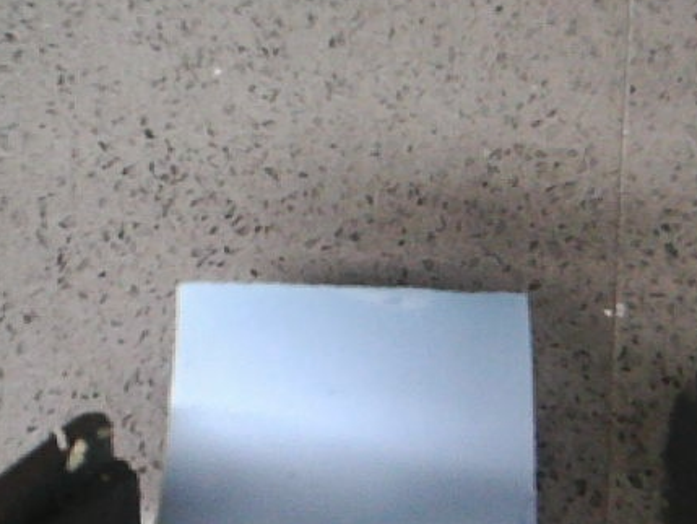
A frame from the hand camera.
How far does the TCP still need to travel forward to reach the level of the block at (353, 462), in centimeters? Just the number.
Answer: 1.0
